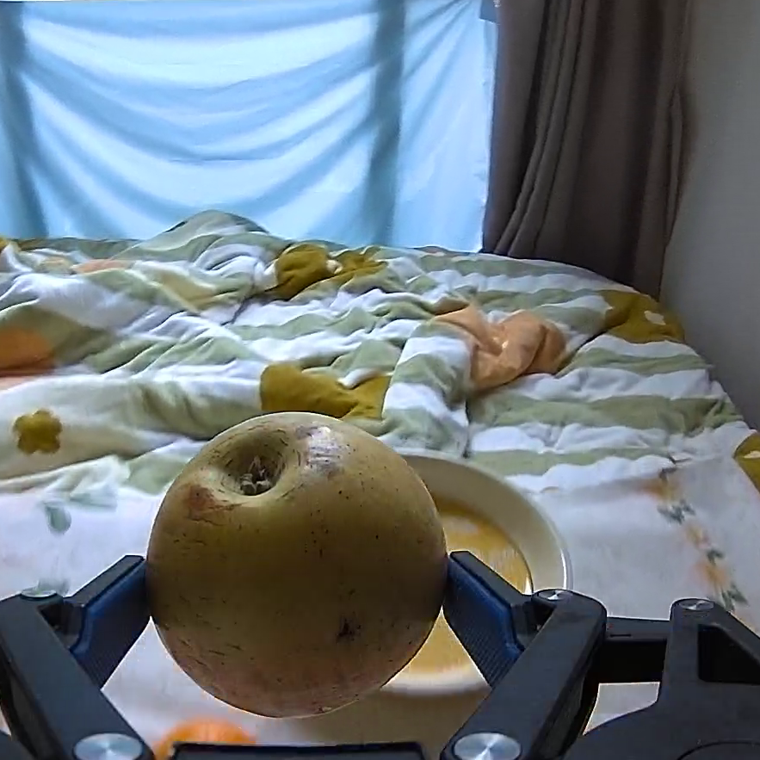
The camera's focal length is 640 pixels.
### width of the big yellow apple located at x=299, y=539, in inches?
2.3 in

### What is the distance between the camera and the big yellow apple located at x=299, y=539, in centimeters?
11.4 cm

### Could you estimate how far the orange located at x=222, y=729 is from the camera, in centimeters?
27.0 cm

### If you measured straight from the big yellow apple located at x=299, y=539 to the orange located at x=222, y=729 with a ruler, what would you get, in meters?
0.200 m

